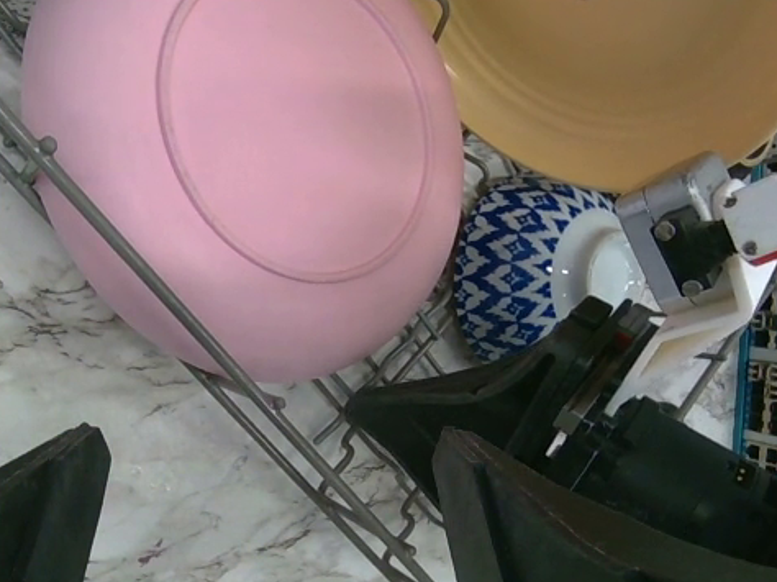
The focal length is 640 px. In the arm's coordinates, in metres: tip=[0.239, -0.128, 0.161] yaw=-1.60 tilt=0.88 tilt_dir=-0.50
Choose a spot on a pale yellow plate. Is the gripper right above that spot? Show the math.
Pale yellow plate: pixel (600, 72)
Going straight down, the gripper lands at: (118, 373)
Gap right in the picture ~ 0.180 m
Gap up in the picture ~ 0.126 m
Picture right, in the arm's axes = (cos(yaw), sin(yaw)) = (cos(-1.60), sin(-1.60)) = (-0.029, -1.000)
Picture up, in the arm's axes = (-sin(yaw), cos(yaw)) = (1.000, -0.029)
Move = gap right * picture right + gap up * picture up = 0.180 * (-0.029, -1.000) + 0.126 * (1.000, -0.029) = (0.121, -0.184) m
Target = tip + move = (0.239, -0.128) + (0.121, -0.184) = (0.360, -0.312) m
Distance to move = sqrt(0.121**2 + (-0.184)**2) = 0.220 m
Lined up (within 0.02 m)? 0.220 >= 0.02, so no
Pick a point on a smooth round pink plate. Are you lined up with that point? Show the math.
Smooth round pink plate: pixel (254, 113)
Going straight down, the gripper lands at: (118, 373)
Gap right in the picture ~ 0.037 m
Gap up in the picture ~ 0.099 m
Picture right, in the arm's axes = (cos(yaw), sin(yaw)) = (cos(-1.60), sin(-1.60)) = (-0.029, -1.000)
Picture up, in the arm's axes = (-sin(yaw), cos(yaw)) = (1.000, -0.029)
Move = gap right * picture right + gap up * picture up = 0.037 * (-0.029, -1.000) + 0.099 * (1.000, -0.029) = (0.098, -0.040) m
Target = tip + move = (0.239, -0.128) + (0.098, -0.040) = (0.337, -0.168) m
Distance to move = sqrt(0.098**2 + (-0.040)**2) = 0.106 m
Lined up (within 0.02 m)? 0.106 >= 0.02, so no
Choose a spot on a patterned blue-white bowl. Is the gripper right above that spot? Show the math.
Patterned blue-white bowl: pixel (543, 245)
Going straight down, the gripper lands at: (118, 373)
Gap right in the picture ~ 0.196 m
Gap up in the picture ~ 0.058 m
Picture right, in the arm's axes = (cos(yaw), sin(yaw)) = (cos(-1.60), sin(-1.60)) = (-0.029, -1.000)
Picture up, in the arm's axes = (-sin(yaw), cos(yaw)) = (1.000, -0.029)
Move = gap right * picture right + gap up * picture up = 0.196 * (-0.029, -1.000) + 0.058 * (1.000, -0.029) = (0.052, -0.198) m
Target = tip + move = (0.239, -0.128) + (0.052, -0.198) = (0.291, -0.326) m
Distance to move = sqrt(0.052**2 + (-0.198)**2) = 0.205 m
Lined up (within 0.02 m)? 0.205 >= 0.02, so no
